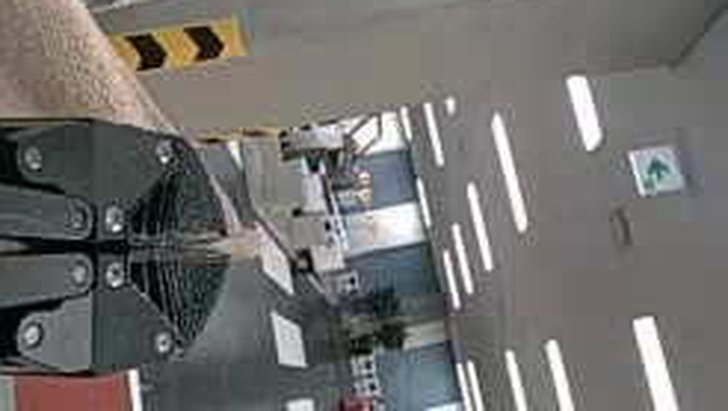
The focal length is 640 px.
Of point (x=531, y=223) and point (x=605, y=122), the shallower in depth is point (x=605, y=122).
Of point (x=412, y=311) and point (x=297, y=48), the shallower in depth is point (x=297, y=48).
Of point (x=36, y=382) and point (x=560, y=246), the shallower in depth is point (x=36, y=382).
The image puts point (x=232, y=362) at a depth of 466 centimetres.
